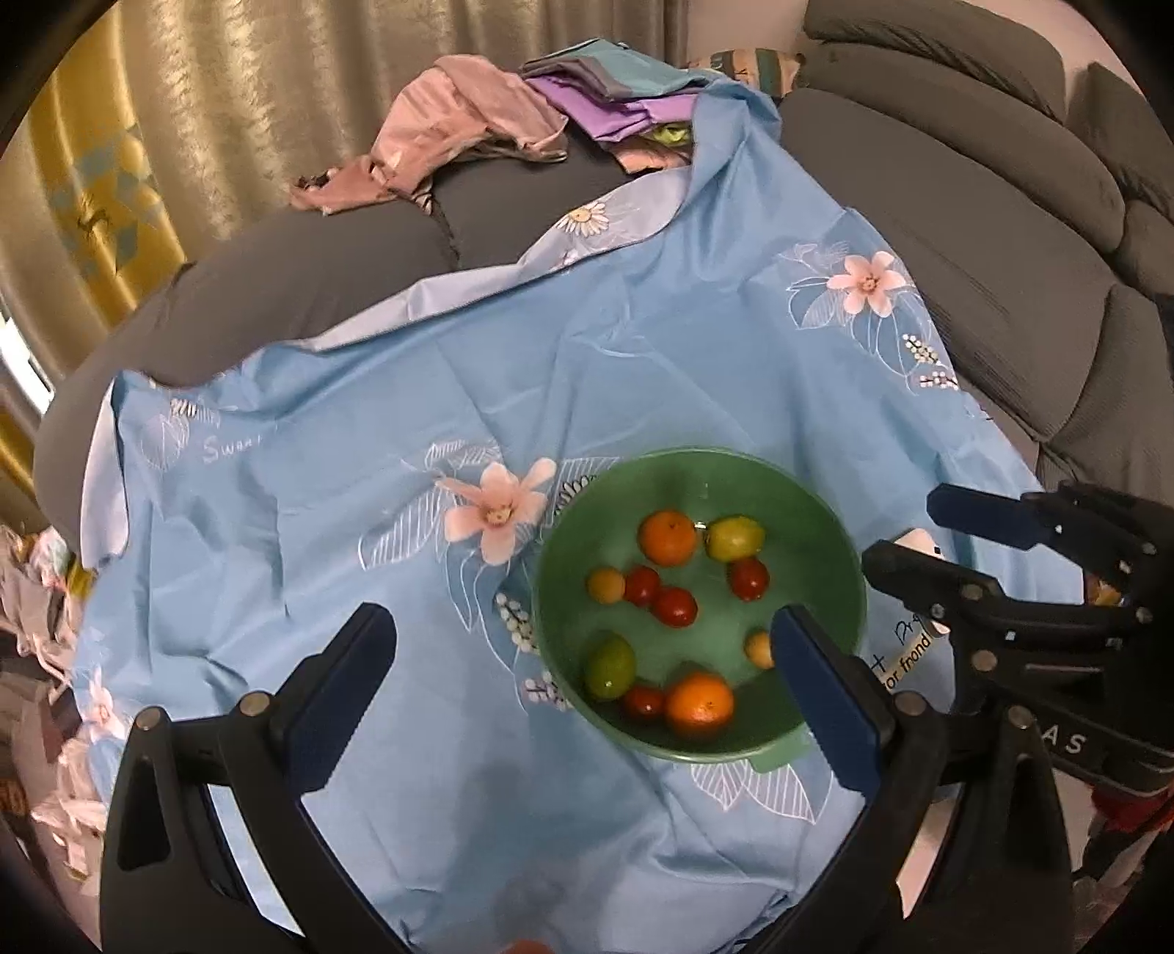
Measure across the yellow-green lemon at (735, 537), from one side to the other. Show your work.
True size ≈ 3.4 cm
Edge pixels: (732, 516), (739, 561)
Size in the image = √((739 - 732)² + (561 - 516)²) = 46 px
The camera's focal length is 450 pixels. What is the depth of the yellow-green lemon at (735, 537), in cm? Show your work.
Distance = focal length · true size / size in the image = 450 · 3.4 / 46 = 33.3 cm
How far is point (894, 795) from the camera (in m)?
0.041
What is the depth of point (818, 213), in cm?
51.7
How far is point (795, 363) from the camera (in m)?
0.473
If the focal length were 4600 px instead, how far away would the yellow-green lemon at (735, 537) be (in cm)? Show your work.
Distance = focal length · true size / size in the image = 4600 · 3.4 / 46 = 340.0 cm
